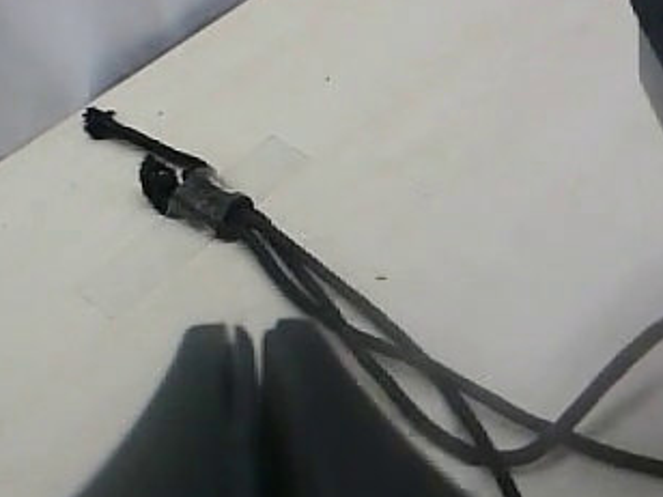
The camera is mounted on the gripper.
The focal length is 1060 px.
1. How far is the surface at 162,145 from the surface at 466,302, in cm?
~18.3 cm
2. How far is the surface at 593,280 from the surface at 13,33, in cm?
~31.6 cm
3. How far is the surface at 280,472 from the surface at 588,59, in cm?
~55.0 cm
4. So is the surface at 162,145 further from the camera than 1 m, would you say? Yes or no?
no
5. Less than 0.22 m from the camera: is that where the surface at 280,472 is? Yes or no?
yes
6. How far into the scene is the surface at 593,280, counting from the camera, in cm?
~50.6 cm
